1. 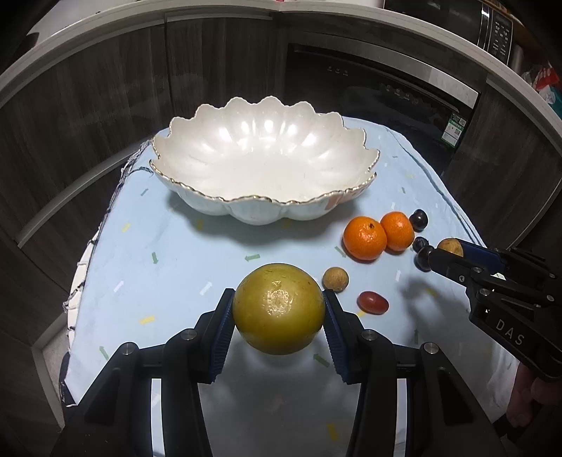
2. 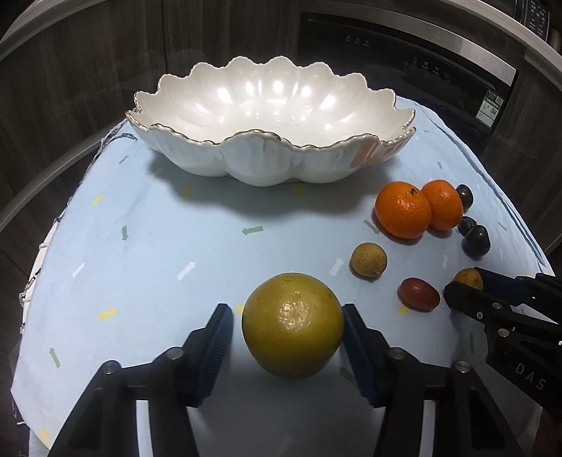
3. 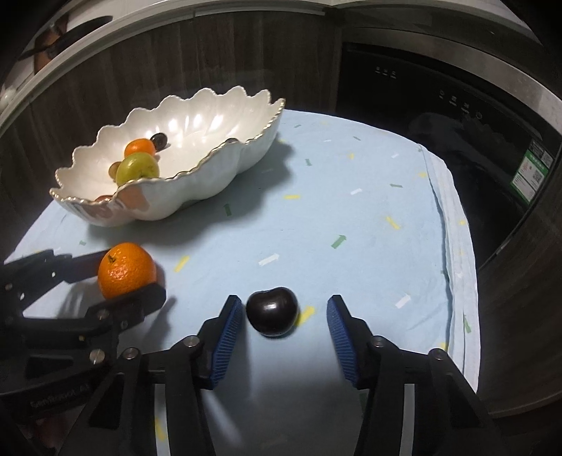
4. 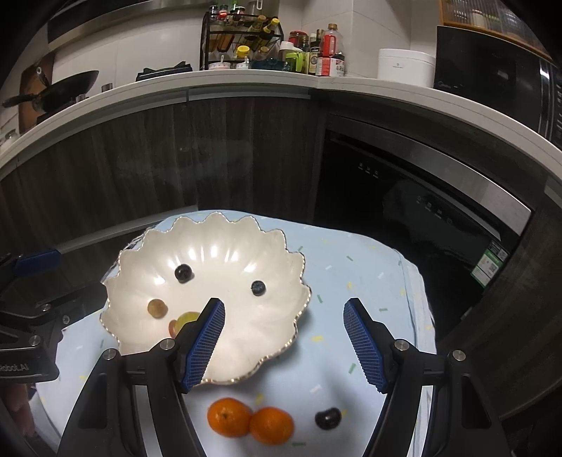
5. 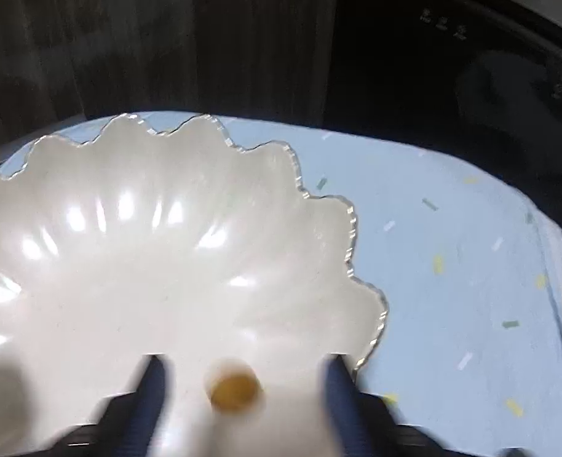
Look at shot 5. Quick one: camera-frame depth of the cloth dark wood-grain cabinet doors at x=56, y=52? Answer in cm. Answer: 39.2 centimetres
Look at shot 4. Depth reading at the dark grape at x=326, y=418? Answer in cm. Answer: 16.4 centimetres
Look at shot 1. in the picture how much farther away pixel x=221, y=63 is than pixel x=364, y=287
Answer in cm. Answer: 25.8 centimetres
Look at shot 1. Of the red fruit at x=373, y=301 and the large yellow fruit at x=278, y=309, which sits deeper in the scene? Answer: the red fruit
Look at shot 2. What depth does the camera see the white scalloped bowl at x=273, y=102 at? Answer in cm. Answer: 29.7 centimetres
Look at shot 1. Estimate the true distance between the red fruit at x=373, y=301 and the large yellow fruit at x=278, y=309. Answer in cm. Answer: 11.9 centimetres
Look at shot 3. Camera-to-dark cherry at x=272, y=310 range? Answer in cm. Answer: 10.4 centimetres
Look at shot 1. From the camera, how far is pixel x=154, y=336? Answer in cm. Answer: 14.9 centimetres
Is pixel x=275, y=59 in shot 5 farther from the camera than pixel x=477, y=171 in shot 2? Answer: yes
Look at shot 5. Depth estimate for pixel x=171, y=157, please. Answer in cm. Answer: 25.7 centimetres
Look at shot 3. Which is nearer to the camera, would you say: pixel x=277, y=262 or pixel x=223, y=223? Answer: pixel x=277, y=262
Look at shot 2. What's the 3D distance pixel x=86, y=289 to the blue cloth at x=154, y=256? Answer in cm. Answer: 6.1 centimetres
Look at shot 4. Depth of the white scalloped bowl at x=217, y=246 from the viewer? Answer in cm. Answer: 35.8 centimetres
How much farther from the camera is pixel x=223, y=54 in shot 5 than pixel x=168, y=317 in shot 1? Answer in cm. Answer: 37.5 centimetres
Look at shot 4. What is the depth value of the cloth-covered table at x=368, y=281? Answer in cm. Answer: 34.2 centimetres
